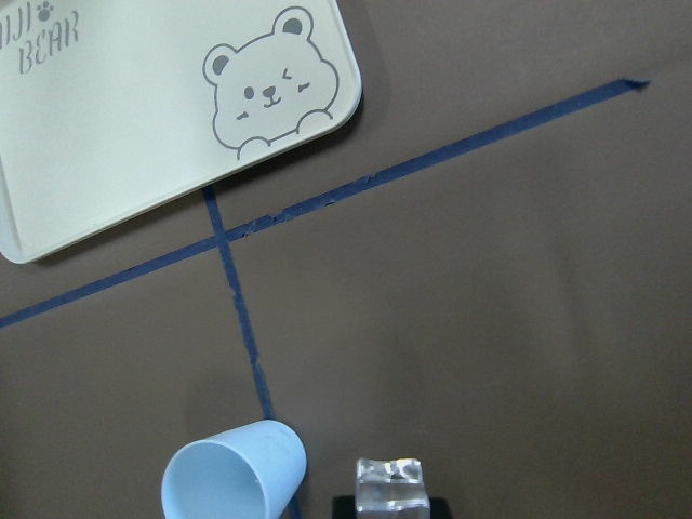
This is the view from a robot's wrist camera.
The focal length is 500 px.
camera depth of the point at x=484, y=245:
34 centimetres
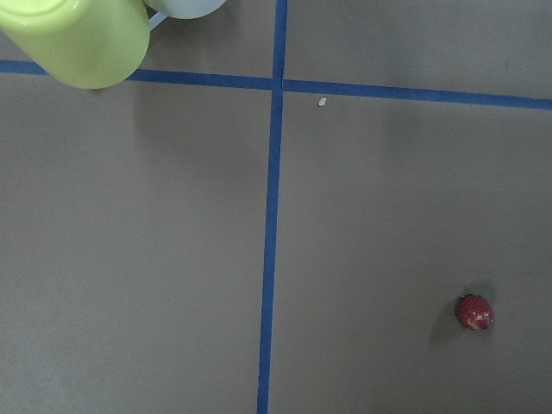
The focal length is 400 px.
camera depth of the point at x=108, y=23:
20 centimetres
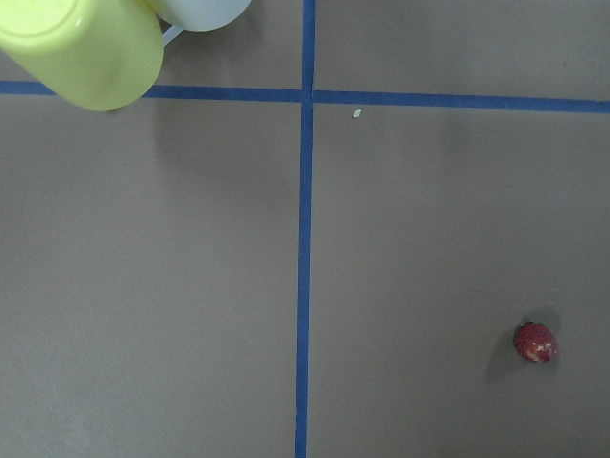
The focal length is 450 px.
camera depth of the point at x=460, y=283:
36 centimetres
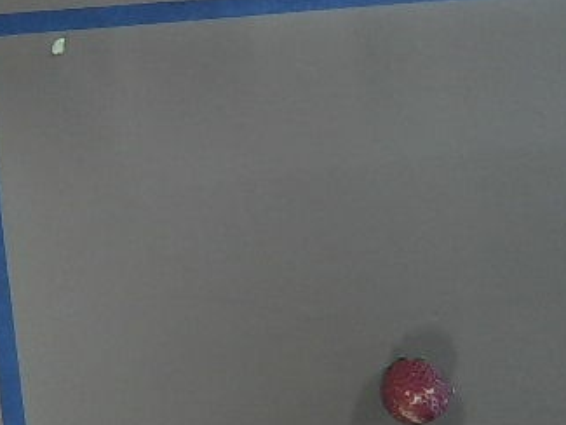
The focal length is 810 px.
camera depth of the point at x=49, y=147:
36 centimetres
